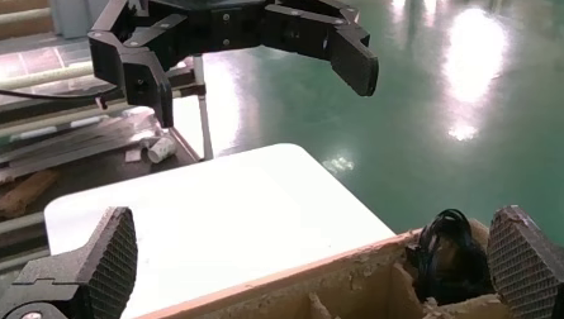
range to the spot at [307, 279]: 508 mm.
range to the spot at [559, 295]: 110 mm.
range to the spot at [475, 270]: 532 mm.
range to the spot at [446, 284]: 522 mm.
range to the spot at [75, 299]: 106 mm.
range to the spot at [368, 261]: 530 mm.
